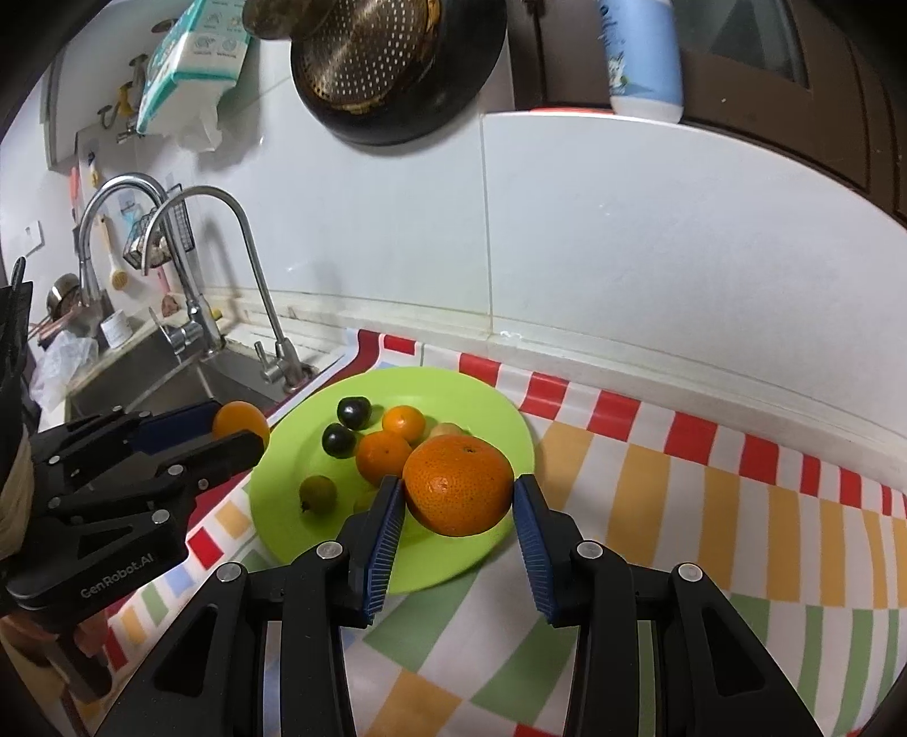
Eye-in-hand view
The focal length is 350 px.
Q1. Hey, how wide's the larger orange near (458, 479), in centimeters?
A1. approximately 3.7 centimeters

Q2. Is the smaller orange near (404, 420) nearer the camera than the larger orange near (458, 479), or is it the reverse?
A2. the larger orange

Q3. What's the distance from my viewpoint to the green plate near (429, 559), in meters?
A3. approximately 0.186 meters

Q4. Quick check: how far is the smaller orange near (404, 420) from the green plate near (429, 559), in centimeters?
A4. approximately 11.1 centimeters

